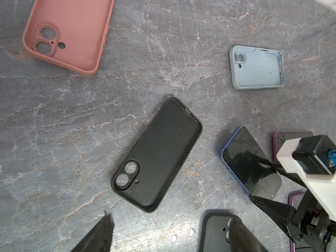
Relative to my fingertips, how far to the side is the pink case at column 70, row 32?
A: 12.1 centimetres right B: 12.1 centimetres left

B

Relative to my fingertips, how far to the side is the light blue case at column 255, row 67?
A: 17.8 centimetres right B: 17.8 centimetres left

A

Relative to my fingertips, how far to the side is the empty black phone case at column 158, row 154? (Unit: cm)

1.7 centimetres left.

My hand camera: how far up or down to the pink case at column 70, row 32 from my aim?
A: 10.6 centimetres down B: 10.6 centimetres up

B

